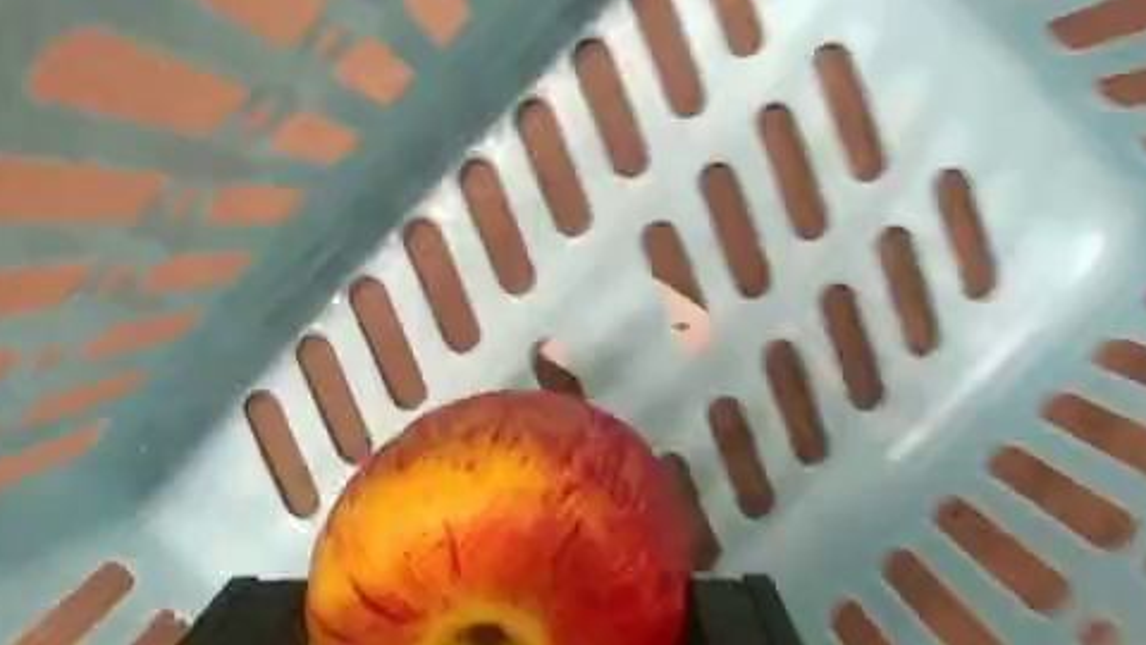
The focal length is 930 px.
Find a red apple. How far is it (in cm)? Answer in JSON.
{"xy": [500, 612], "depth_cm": 11.9}
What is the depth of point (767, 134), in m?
0.247
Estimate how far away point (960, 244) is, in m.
0.253
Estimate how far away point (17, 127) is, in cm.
10.5
